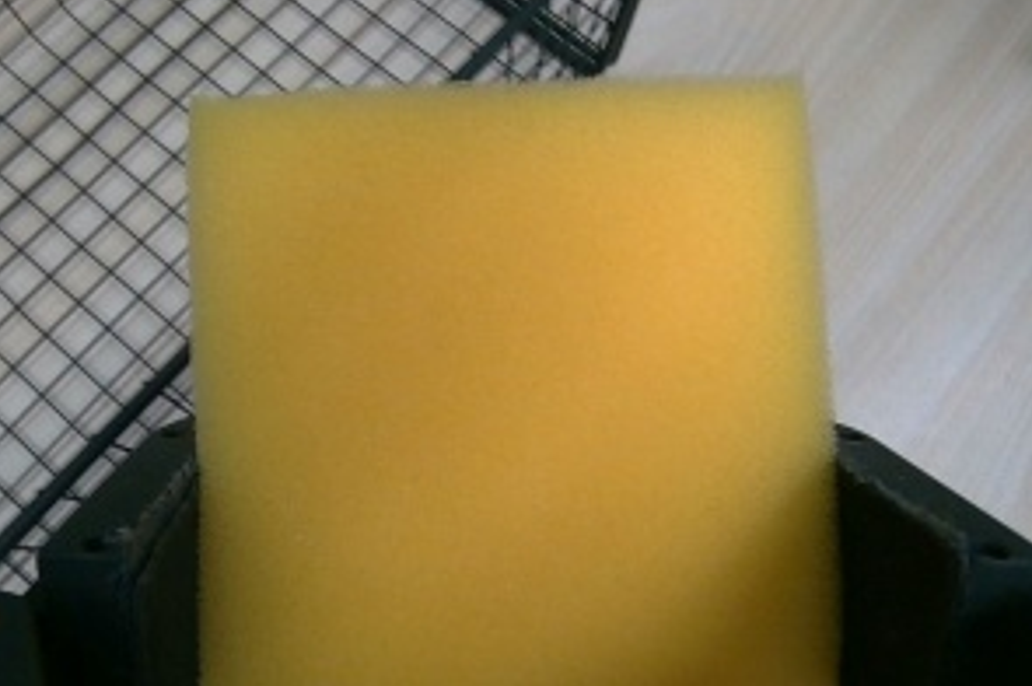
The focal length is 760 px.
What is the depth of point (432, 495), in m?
0.071
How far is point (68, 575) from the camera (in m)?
0.062
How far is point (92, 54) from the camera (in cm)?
24.0
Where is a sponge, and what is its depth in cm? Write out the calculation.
Pixel: (505, 460)
Endpoints: (200, 466), (829, 451)
Size in pixels = sqrt((829 - 200)**2 + (466 - 451)**2) = 629 px
Actual size ~ 6.2 cm
Depth = focal length * actual size / size in pixels = 760 * 6.2 / 629 = 7.5 cm
